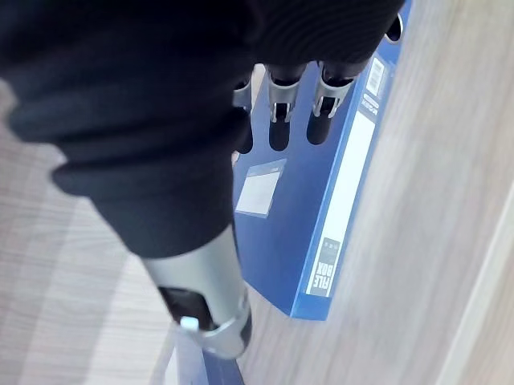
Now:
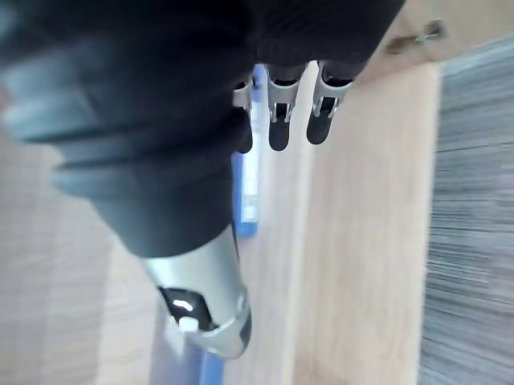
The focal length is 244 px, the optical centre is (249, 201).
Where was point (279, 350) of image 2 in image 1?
out of view
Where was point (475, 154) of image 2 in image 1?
out of view
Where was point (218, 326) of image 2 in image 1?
on the gripper
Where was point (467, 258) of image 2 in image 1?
out of view
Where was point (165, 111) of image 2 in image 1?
on the gripper
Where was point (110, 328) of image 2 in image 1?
[107, 339]
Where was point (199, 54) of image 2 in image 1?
on the gripper
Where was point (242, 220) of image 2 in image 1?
[302, 284]
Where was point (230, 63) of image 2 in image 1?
on the gripper
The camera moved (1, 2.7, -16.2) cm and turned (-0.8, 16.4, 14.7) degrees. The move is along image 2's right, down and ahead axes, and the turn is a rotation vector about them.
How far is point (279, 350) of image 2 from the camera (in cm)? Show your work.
In image 1: out of view, so can't triangulate
Depth ≈ 28.8 cm
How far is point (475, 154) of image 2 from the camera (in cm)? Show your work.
In image 1: out of view, so can't triangulate
Depth ≈ 51.4 cm
